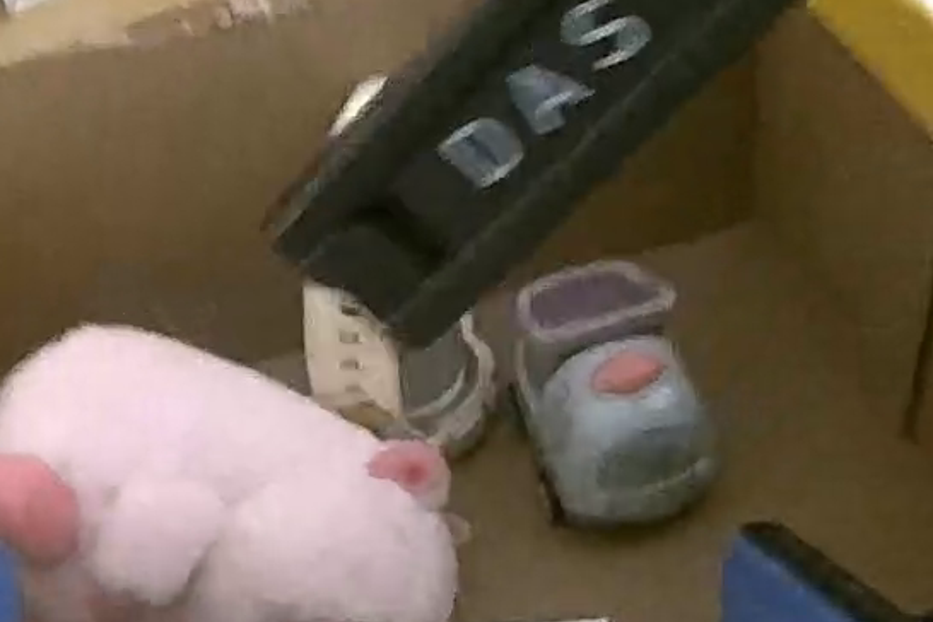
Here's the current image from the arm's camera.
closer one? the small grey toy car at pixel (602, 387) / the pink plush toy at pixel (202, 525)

It looks like the pink plush toy is nearer.

